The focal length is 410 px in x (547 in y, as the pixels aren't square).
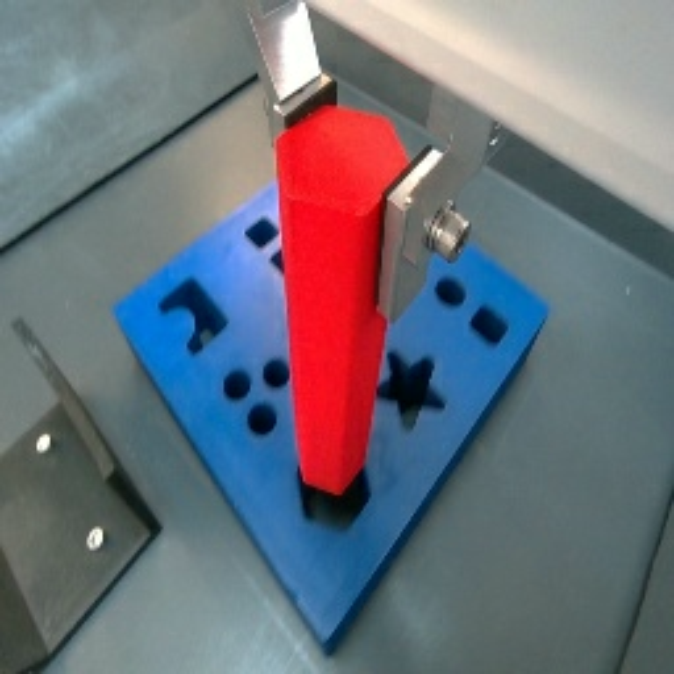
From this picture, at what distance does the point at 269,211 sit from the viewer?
13.59 inches

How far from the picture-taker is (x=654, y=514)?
27.6 centimetres

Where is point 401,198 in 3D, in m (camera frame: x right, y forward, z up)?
(0.019, 0.111, 0.028)

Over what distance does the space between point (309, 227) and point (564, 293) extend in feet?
1.077

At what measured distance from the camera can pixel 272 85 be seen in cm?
12.7

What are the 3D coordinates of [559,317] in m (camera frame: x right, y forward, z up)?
(0.199, 0.353, 0.013)

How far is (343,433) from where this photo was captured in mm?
177

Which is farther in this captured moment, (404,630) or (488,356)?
(488,356)

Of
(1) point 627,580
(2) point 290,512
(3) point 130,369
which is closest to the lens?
(2) point 290,512

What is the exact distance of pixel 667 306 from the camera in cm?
35.7

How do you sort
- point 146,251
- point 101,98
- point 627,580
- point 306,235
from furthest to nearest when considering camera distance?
1. point 101,98
2. point 146,251
3. point 627,580
4. point 306,235

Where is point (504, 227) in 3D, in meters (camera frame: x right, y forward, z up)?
(0.173, 0.405, 0.081)

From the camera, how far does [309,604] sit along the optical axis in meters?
0.209

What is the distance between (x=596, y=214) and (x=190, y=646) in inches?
17.06

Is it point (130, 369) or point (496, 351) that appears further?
point (130, 369)

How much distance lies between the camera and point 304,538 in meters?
0.224

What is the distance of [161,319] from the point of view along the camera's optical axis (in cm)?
29.4

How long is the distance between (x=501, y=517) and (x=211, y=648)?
0.196 meters

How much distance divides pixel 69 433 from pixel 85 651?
11.5cm

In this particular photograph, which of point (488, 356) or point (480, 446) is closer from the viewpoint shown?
point (488, 356)

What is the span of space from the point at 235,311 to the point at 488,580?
21.6 centimetres

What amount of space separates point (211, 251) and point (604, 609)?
1.064 ft

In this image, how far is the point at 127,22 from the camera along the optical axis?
45.5 centimetres
